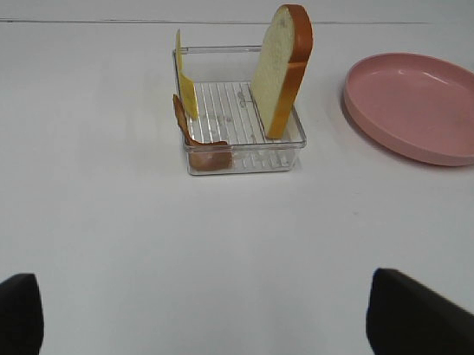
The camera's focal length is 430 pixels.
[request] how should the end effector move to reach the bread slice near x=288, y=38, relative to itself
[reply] Go 94 millimetres right, 60 millimetres up and 382 millimetres forward.
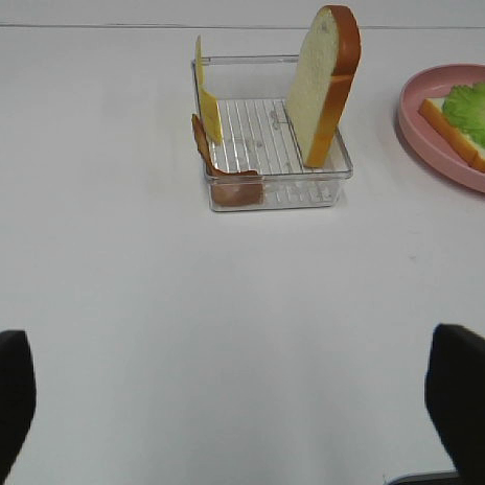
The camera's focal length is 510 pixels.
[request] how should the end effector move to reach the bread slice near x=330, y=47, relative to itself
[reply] Go 94 millimetres right, 59 millimetres up and 382 millimetres forward.
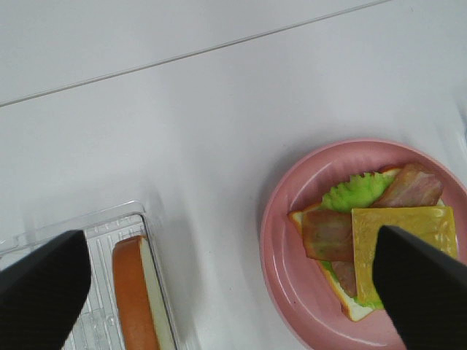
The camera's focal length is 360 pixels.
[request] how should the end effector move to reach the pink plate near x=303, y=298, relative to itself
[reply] Go 70 millimetres right, 173 millimetres down and 171 millimetres forward.
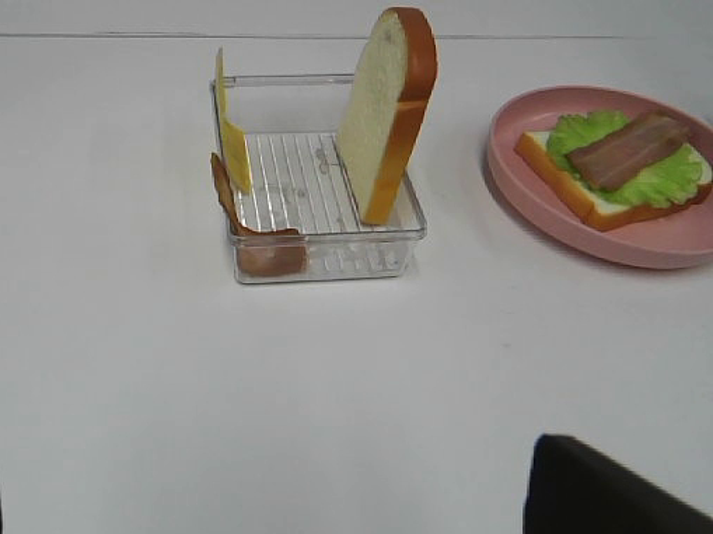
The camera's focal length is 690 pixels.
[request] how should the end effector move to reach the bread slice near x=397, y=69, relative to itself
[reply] Go 94 millimetres right, 56 millimetres up and 380 millimetres forward.
